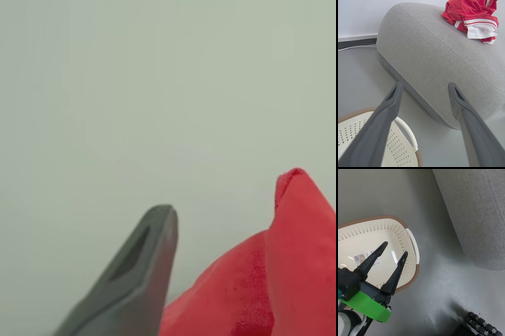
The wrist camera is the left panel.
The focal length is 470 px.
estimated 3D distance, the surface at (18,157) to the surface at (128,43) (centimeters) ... 13.7
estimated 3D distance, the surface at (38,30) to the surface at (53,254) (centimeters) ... 21.2
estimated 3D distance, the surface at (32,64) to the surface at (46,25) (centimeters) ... 3.4
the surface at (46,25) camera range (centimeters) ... 38.9
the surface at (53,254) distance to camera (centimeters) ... 47.7
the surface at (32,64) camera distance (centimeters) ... 40.0
